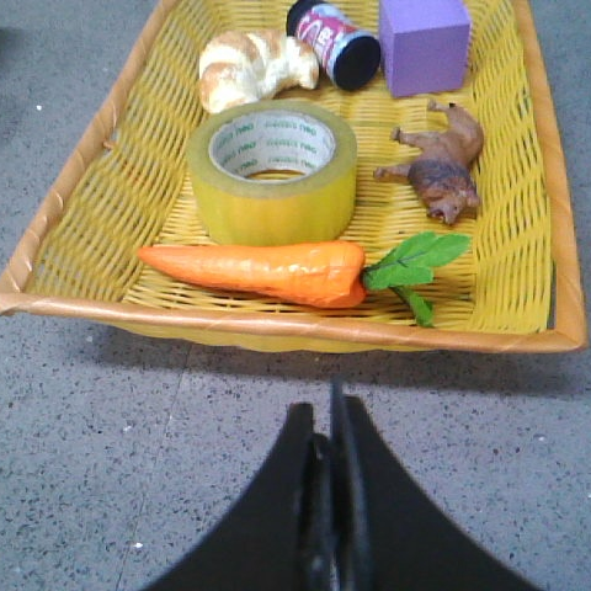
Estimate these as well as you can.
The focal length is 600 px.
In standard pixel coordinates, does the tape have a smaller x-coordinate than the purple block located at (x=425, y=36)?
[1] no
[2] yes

2

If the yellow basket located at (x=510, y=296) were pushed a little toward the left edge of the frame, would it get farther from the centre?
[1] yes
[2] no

2

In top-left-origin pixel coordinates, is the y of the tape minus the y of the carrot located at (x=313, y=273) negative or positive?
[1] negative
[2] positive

1

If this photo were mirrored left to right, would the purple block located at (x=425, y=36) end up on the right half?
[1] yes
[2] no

2

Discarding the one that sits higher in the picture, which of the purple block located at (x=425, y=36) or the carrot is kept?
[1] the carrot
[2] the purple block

1

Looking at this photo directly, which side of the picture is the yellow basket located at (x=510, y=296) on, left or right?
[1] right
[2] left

1

